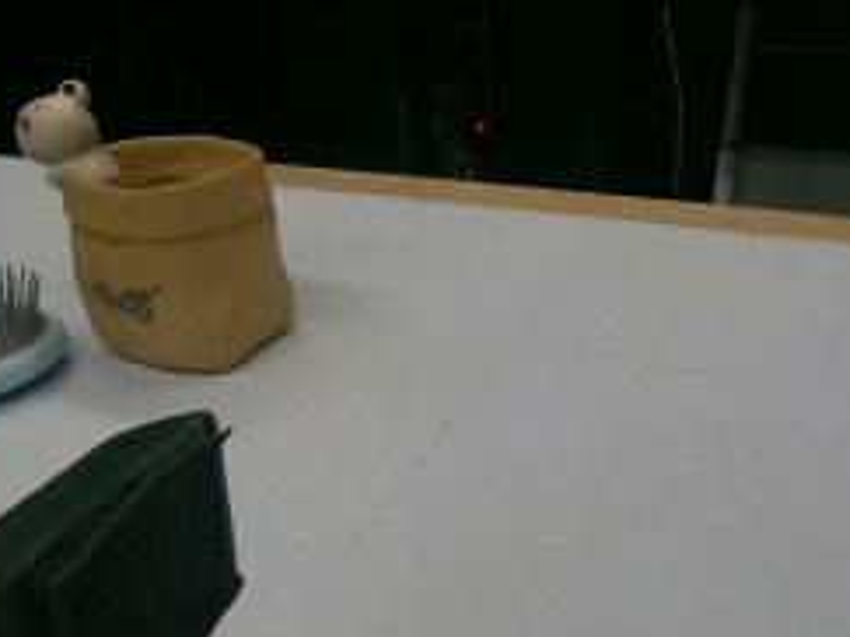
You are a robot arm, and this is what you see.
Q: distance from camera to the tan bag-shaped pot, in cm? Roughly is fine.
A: 28
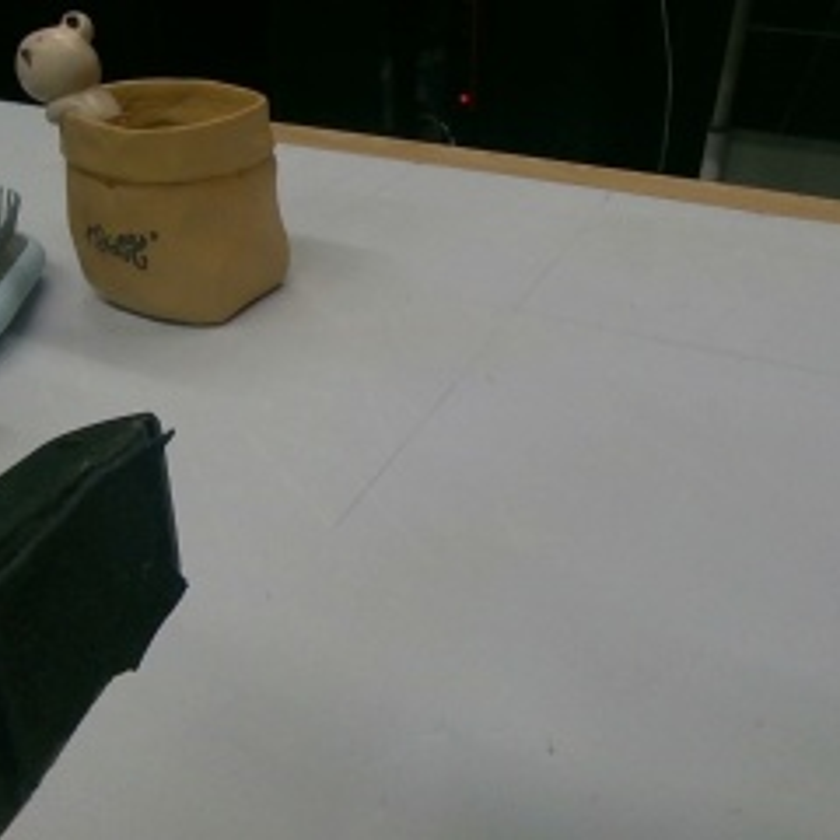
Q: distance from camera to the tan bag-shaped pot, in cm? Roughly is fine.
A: 27
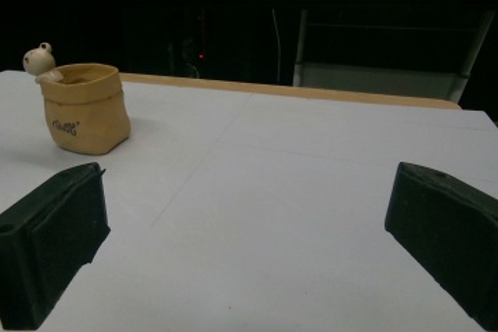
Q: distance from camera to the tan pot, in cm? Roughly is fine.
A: 29
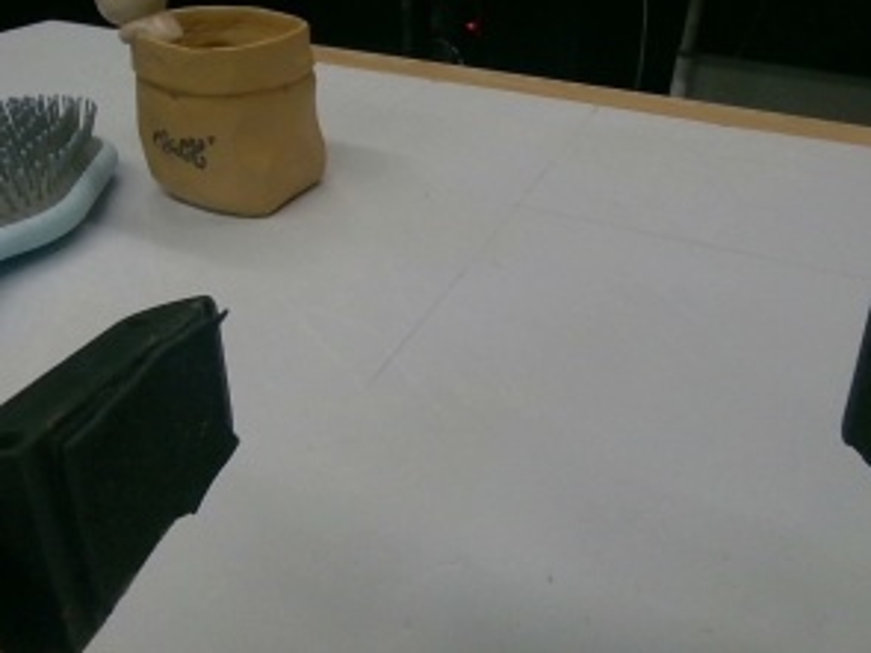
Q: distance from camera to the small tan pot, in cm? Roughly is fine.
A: 26
